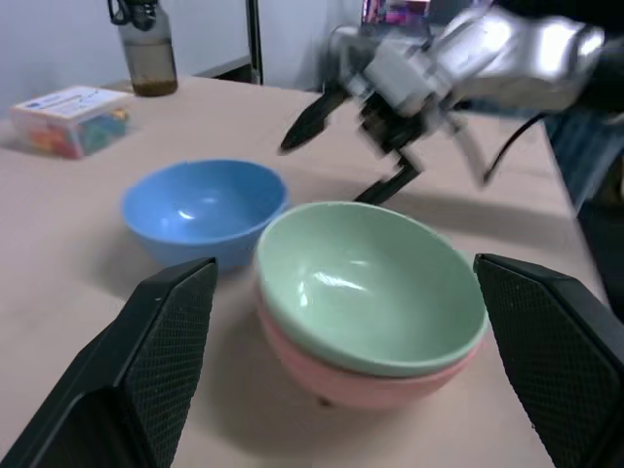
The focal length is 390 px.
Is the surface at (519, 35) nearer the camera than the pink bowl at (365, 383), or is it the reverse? the pink bowl at (365, 383)
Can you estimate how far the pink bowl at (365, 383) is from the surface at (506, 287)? about 4.4in
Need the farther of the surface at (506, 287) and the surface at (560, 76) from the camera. the surface at (560, 76)
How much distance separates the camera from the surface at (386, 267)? about 11.4in
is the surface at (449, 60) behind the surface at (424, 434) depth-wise yes
